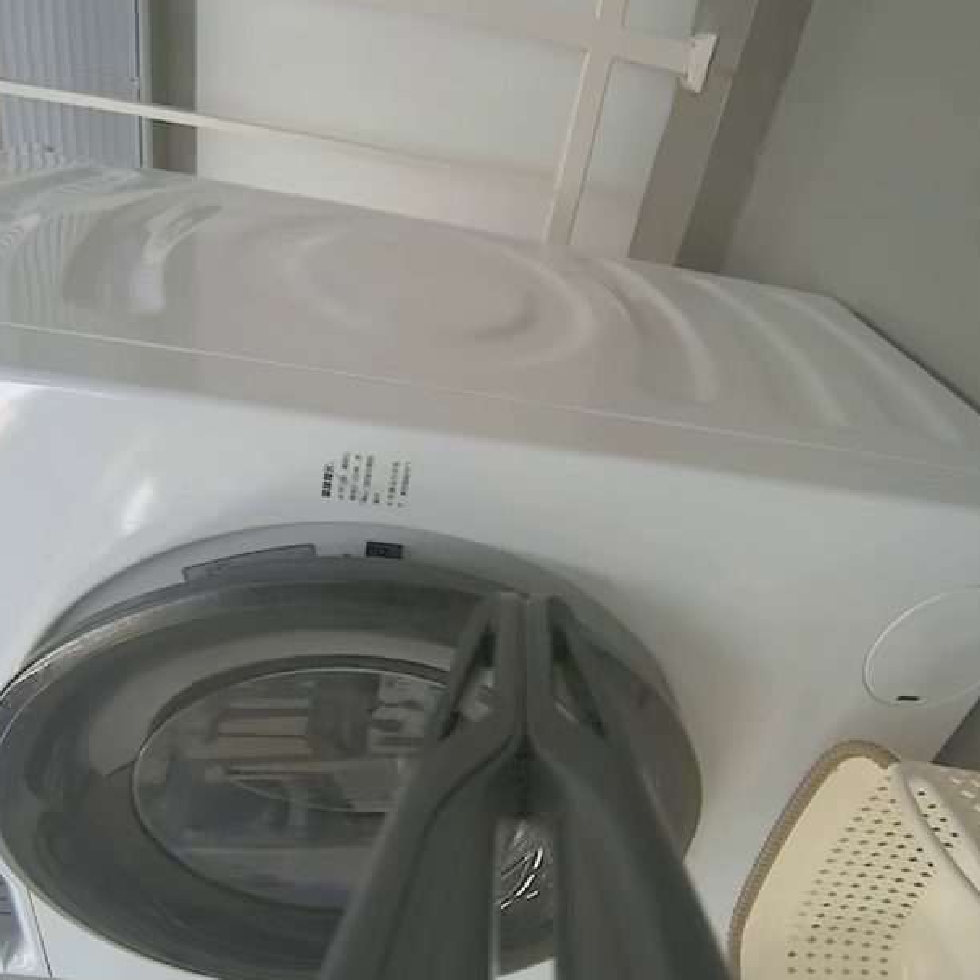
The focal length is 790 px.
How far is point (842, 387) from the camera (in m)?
0.541
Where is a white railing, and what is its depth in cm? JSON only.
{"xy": [598, 36], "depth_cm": 96.8}
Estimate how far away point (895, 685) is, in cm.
51.0
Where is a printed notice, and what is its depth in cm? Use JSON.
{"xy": [368, 479], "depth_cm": 40.3}
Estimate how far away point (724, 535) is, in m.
0.434
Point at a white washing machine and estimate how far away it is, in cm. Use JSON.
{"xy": [153, 427], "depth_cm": 38.1}
